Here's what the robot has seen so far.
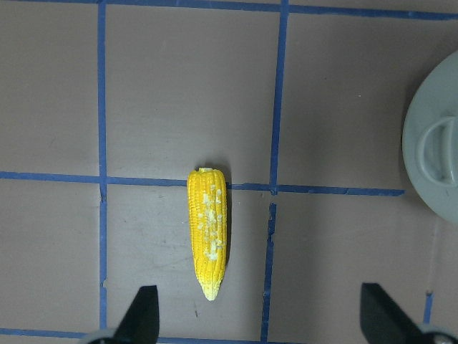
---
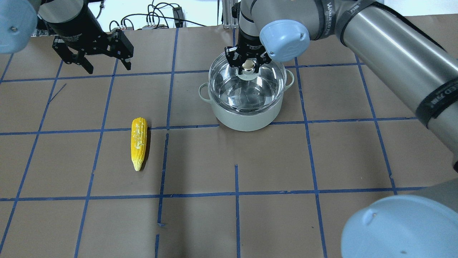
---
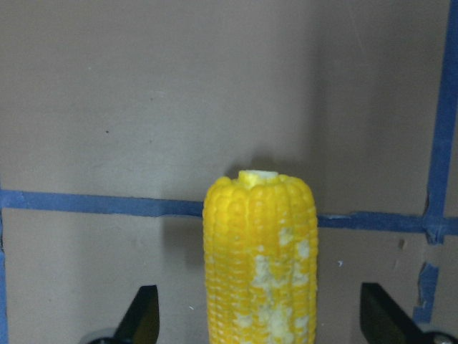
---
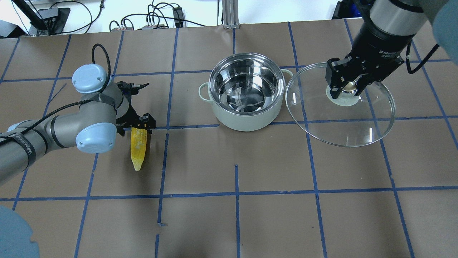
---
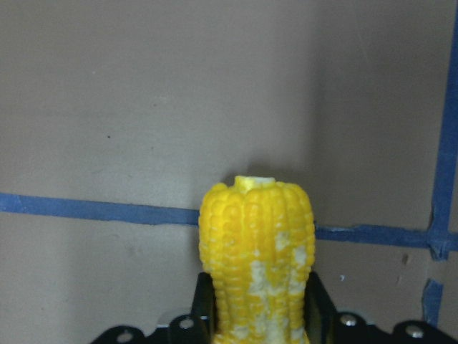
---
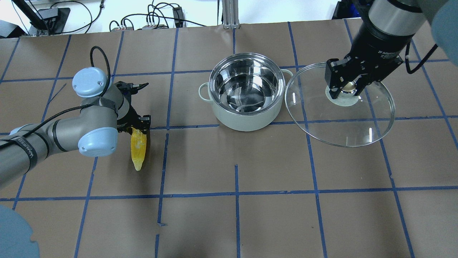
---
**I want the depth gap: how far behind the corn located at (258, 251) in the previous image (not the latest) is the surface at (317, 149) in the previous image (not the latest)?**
about 1.7 in

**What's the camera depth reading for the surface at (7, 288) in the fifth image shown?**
about 7.2 in

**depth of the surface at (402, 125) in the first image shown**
about 17.7 in

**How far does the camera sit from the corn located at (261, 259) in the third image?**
about 5.0 in

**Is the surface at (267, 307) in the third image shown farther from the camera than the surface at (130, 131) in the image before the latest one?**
no

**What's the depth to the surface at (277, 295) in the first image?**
about 19.1 in

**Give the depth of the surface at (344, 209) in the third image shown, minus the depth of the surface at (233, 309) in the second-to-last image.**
1.8 in

